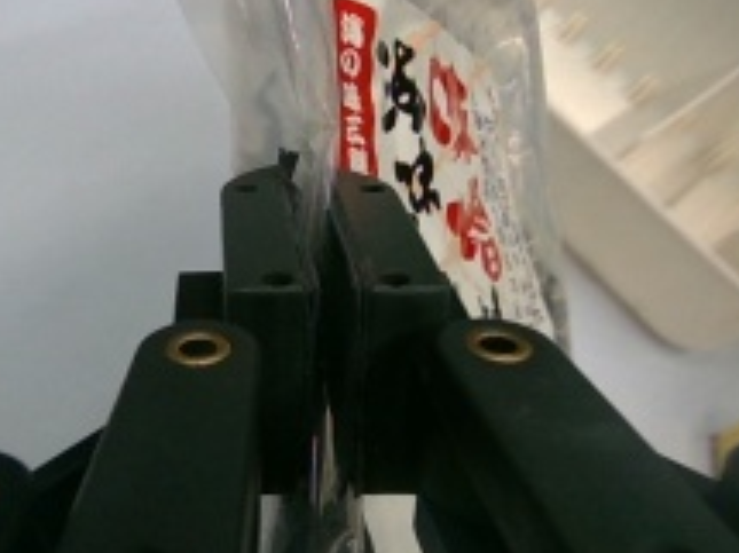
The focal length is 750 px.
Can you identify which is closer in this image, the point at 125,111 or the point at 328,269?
the point at 328,269

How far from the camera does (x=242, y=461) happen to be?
0.195 ft

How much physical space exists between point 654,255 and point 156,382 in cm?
27.3

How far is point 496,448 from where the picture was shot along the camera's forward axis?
65 mm

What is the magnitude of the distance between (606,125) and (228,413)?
377 mm

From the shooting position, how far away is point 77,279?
23.5 centimetres

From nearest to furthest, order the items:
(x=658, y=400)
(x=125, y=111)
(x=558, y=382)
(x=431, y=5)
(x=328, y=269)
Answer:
(x=558, y=382) < (x=328, y=269) < (x=431, y=5) < (x=125, y=111) < (x=658, y=400)

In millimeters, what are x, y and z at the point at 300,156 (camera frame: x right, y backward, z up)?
(-10, -106, 17)

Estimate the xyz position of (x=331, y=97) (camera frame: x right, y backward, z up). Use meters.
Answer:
(-0.006, -0.109, 0.026)

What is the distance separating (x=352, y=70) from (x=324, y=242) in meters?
0.030

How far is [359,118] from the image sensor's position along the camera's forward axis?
11.4 cm

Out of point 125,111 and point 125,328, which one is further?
point 125,111

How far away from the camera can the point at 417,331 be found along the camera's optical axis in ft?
0.278

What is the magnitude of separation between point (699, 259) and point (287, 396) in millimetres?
248

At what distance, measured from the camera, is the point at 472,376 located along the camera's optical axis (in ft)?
0.241

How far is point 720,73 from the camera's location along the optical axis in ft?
1.287

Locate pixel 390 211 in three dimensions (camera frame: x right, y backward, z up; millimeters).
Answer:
(2, -99, 9)

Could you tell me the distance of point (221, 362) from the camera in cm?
7.2

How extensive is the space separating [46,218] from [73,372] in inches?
2.31

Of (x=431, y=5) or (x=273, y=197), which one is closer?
(x=273, y=197)

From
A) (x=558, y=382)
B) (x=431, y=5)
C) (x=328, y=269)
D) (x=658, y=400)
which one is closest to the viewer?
(x=558, y=382)

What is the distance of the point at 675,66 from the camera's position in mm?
404

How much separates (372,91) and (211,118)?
7.75 inches
